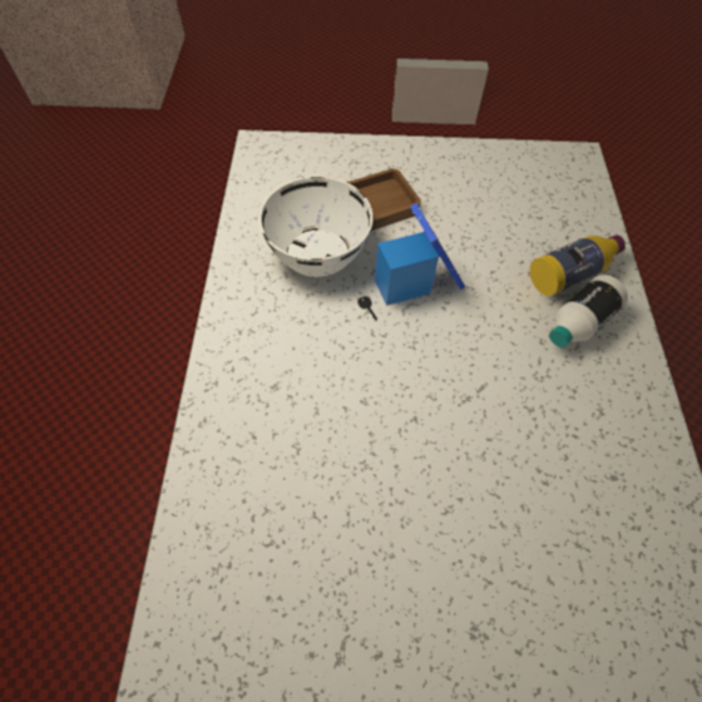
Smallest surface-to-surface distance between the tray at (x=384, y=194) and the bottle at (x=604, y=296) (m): 0.290
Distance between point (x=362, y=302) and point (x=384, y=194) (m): 0.233
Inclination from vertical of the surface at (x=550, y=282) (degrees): 1
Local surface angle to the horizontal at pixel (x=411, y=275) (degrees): 90
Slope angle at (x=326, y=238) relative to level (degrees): 1
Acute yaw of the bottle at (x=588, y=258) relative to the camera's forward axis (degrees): 61
